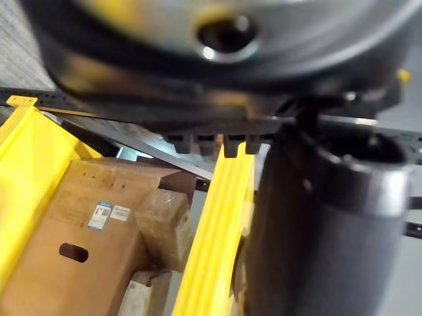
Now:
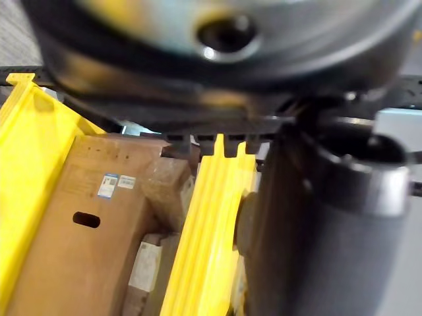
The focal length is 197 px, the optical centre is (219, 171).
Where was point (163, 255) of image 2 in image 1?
[153, 297]
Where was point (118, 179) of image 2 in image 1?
[111, 209]
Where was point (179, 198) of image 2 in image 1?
[175, 234]
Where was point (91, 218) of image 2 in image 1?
[78, 250]
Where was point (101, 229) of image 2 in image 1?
[88, 264]
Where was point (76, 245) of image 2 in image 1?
[60, 280]
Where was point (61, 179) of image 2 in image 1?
[51, 205]
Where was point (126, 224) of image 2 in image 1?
[115, 260]
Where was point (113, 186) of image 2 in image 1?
[105, 217]
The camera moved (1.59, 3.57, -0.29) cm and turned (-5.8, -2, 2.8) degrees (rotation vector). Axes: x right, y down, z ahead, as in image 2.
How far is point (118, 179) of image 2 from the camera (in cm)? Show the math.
Match in image 1: (111, 209)
Lens distortion: small
With the camera's turn undone = (111, 209) rotated by (5.8, 2, -2.8) degrees = (123, 193)
Shift in y = 193 - 179 = 14 px
Pixels from centre = 193 - 171 = 22 px
Depth = (focal length * move down - pixels from centre * move ahead) / shift = (197 * 3.57 - 22 * (-0.29)) / 14 = (703.29 - (-6.38)) / 14 = 709.67 / 14 = 50.7 cm
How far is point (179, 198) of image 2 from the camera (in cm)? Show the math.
Match in image 1: (175, 234)
Lens distortion: small
With the camera's turn undone = (175, 234) rotated by (5.8, 2, -2.8) degrees = (186, 214)
Shift in y = 214 - 198 = 16 px
Pixels from centre = 214 - 171 = 43 px
Depth = (focal length * move down - pixels from centre * move ahead) / shift = (197 * 3.57 - 43 * (-0.29)) / 16 = (703.29 - (-12.47)) / 16 = 715.76 / 16 = 44.7 cm
